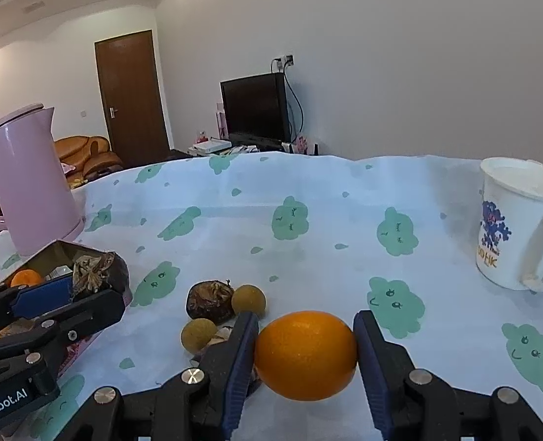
Which of point <300, 10> and the kumquat @ <306, 355> is at the front, depth-wise? the kumquat @ <306, 355>
the depth at point <105, 85>? about 3474 mm
how far away is point <431, 405> from the camera in this shot about 56 mm
Depth-wise, point <100, 375> or point <193, 130>: which comes first? point <100, 375>
Let me check the distance from the kumquat @ <306, 355> to point <193, 130>. about 3596 mm
camera to point <512, 266> distance pls about 187 mm
what is distance of point <175, 43> to the camera about 3087 mm
